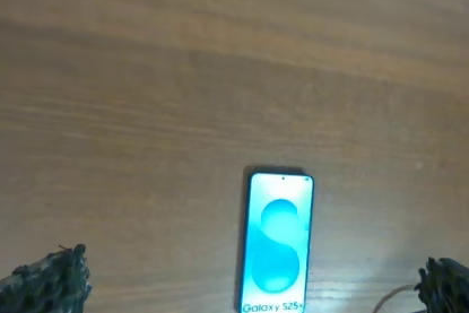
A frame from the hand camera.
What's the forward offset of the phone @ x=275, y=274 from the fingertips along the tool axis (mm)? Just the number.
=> 224
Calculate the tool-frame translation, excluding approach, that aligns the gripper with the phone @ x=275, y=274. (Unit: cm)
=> right by 1.4; down by 22.7
